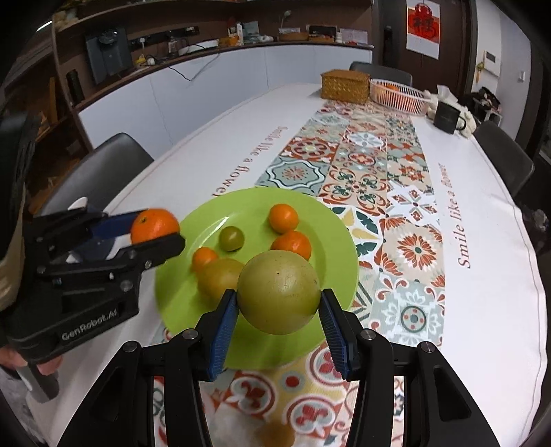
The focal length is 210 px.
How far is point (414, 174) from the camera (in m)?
0.32
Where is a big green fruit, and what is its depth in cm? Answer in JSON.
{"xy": [278, 296], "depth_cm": 10.3}
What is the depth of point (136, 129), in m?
0.72
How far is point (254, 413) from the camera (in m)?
0.14
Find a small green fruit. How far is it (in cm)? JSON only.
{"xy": [231, 237], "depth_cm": 22.5}
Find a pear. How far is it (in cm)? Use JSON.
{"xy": [217, 280], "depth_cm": 16.8}
